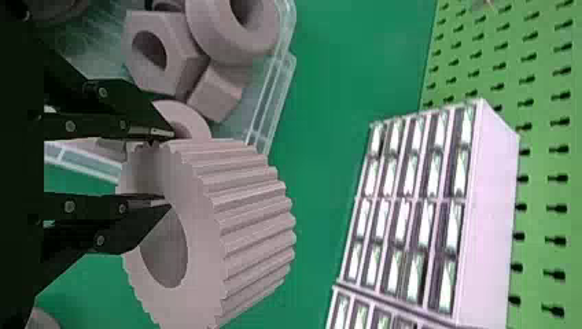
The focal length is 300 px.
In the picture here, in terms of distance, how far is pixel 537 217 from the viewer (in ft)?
1.543

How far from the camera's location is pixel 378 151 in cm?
58.0

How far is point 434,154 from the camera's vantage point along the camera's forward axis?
1.576 feet

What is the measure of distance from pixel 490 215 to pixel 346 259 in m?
0.247

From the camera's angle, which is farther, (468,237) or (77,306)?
(468,237)

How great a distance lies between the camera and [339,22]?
609 millimetres

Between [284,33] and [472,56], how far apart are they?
53.9 cm

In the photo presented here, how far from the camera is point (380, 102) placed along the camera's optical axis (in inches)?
26.06

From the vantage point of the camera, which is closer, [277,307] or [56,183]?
[56,183]

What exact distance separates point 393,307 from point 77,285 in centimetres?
41.9

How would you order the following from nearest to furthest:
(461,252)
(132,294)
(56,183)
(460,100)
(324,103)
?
1. (56,183)
2. (132,294)
3. (461,252)
4. (324,103)
5. (460,100)

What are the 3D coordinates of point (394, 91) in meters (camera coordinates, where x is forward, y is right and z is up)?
(0.691, 0.239, 0.178)

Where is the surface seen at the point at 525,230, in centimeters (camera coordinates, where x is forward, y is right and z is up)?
(47.6, 37.8, -10.4)

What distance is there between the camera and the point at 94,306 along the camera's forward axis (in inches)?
13.50

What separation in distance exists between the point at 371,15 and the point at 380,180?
384 mm

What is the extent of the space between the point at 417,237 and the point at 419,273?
54 mm

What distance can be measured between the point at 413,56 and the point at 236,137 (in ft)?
1.970

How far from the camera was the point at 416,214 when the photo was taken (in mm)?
470

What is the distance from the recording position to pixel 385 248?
0.492 m

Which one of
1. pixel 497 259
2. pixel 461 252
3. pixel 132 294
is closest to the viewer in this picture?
pixel 132 294

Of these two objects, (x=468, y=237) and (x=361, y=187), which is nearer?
(x=468, y=237)

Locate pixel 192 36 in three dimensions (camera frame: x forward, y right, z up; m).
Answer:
(0.334, -0.113, 0.149)

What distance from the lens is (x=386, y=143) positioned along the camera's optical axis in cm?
56.8
